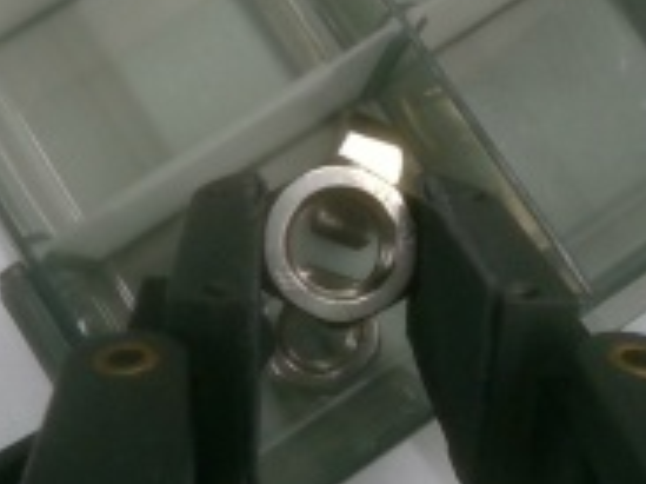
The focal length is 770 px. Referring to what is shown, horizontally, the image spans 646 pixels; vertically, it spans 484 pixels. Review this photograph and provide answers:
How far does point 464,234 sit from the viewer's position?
0.081 metres

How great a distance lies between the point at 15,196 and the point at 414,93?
0.260 ft

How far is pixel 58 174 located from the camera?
145mm

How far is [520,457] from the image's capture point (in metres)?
0.075

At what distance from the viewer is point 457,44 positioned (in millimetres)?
153

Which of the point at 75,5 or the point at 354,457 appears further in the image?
the point at 75,5

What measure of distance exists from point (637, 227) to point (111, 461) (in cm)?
10.4

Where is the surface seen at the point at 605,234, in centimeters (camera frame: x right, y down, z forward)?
(5.0, -0.2, 14.1)

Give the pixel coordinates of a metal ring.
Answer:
(333, 242)

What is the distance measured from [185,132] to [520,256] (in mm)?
87

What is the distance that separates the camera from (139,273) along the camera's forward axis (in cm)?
14.3

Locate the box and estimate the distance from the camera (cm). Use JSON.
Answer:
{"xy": [104, 26], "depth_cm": 14.7}

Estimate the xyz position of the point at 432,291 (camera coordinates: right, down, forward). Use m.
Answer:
(0.012, 0.005, 0.087)

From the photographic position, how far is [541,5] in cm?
15.5

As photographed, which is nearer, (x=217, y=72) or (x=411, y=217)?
(x=411, y=217)

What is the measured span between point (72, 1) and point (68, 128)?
0.084 ft

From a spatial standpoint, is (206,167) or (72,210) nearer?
(206,167)

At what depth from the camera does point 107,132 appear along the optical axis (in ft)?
0.479

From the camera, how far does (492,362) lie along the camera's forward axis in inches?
2.84
